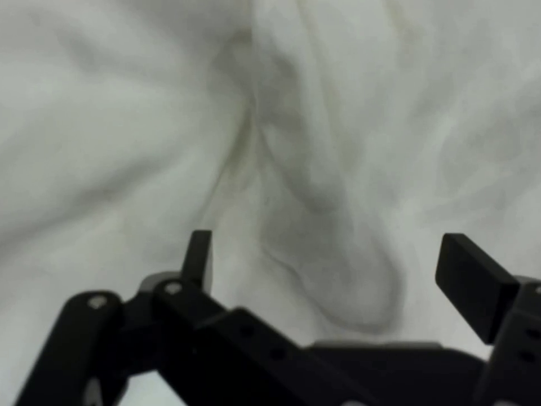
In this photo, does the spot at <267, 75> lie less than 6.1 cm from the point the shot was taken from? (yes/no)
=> no
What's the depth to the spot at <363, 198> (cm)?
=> It's roughly 19.8 cm from the lens.
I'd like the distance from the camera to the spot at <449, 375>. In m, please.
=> Depth: 0.088 m.
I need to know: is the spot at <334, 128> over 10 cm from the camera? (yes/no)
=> yes
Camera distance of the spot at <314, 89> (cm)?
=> The depth is 14.6 cm.
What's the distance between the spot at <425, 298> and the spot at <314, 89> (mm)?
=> roughly 135 mm
